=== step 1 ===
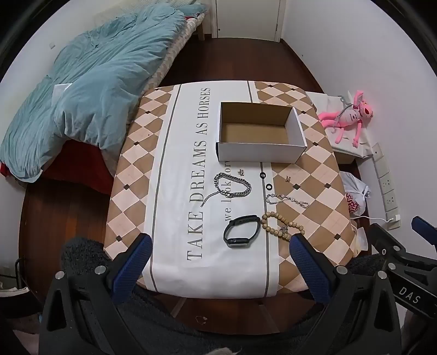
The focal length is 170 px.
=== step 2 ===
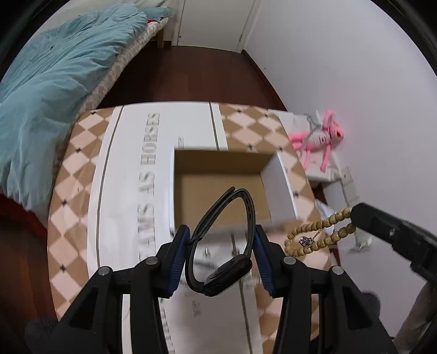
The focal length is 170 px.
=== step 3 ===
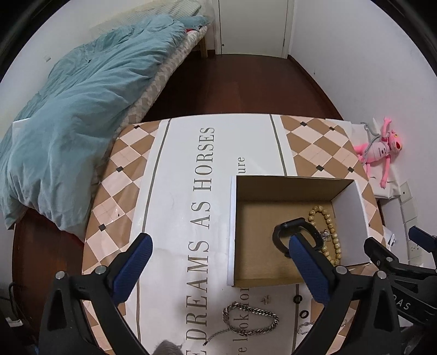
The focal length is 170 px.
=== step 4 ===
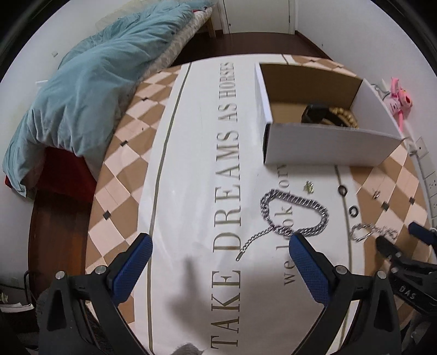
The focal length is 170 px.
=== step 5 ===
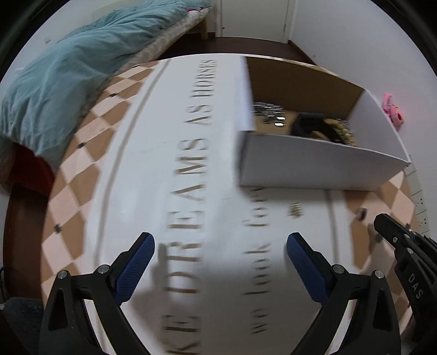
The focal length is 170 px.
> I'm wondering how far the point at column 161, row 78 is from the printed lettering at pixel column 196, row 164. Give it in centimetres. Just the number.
20.2
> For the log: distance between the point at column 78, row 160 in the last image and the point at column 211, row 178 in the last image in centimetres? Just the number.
18.7
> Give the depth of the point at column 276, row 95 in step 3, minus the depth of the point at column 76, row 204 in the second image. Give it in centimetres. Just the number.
91.3
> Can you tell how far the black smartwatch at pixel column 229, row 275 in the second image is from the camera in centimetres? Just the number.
8.8
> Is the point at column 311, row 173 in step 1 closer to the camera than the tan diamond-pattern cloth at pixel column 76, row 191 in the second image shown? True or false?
false
